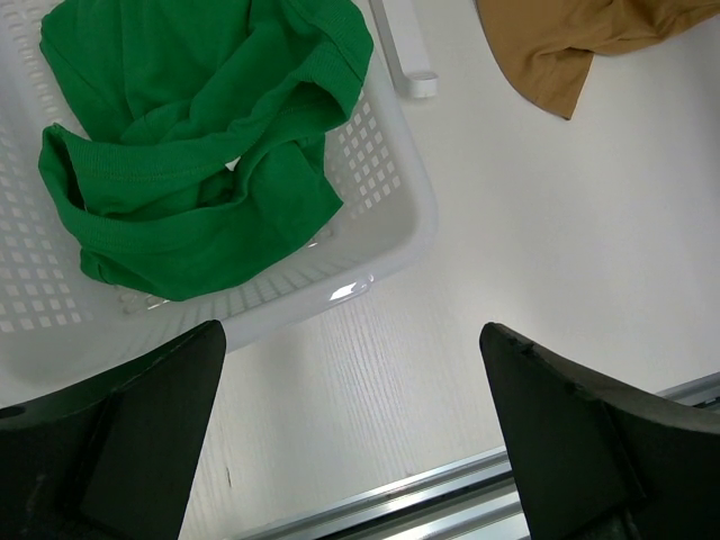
Do we move right or left to line up with the green garment @ 178,87?

Left

Is the white basket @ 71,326 on the gripper's right or left side?

Left

How much farther forward along the tool axis is the white basket than the fingertips? Roughly is fine.

73 millimetres

Is the olive garment @ 546,42 positioned to the left or right of the gripper in this frame?

Right

How far away along the pointing direction is the green garment @ 178,87 from the gripper fingertips? Roughly is fine.

210 millimetres

